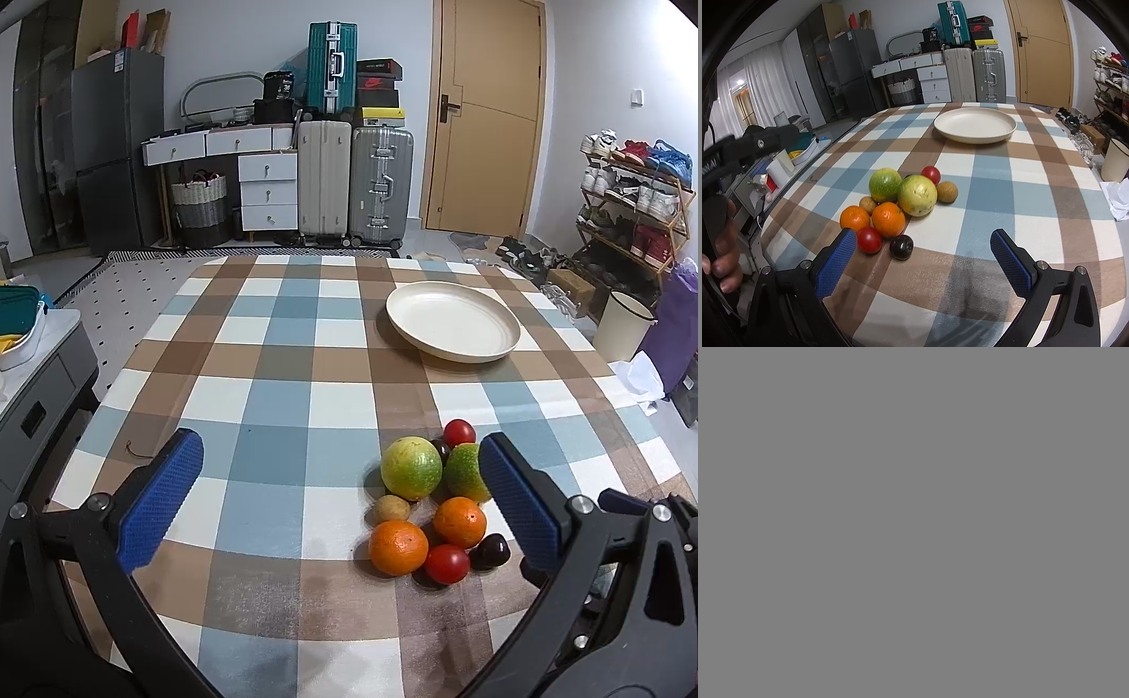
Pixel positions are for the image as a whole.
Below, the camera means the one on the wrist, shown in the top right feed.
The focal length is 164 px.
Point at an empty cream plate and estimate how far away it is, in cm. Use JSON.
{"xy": [975, 124], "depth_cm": 37.0}
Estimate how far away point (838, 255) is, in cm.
8.2
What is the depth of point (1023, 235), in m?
0.155
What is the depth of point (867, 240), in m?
0.162
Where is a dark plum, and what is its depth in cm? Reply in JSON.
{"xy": [901, 246], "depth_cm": 15.9}
